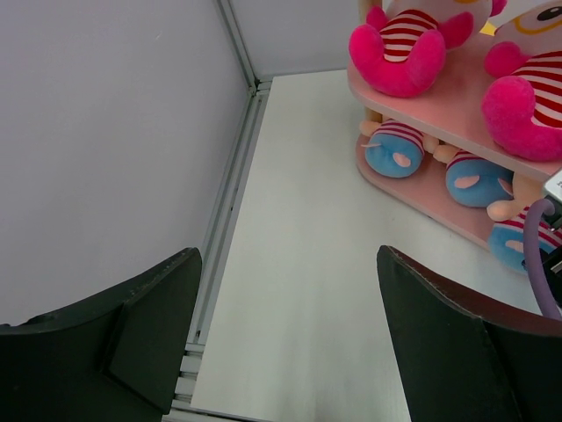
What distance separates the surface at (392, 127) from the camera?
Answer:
around 52.0 centimeters
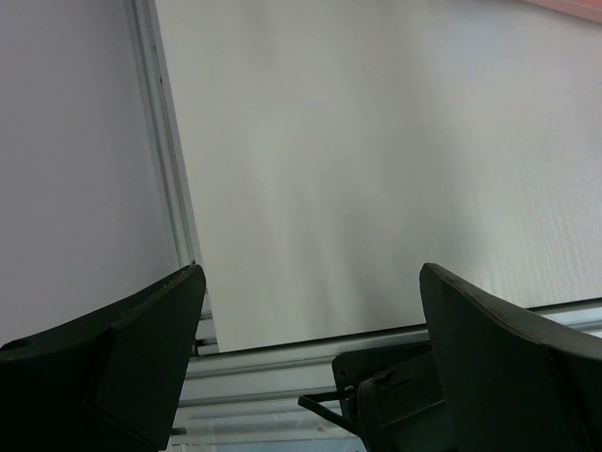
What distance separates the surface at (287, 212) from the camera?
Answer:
around 39.0 centimeters
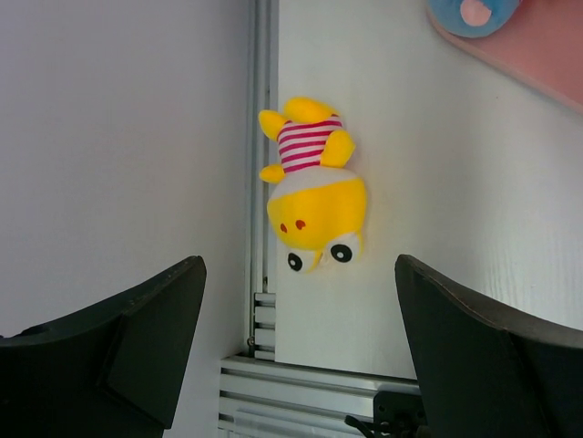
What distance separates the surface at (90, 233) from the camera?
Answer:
around 32.6 centimeters
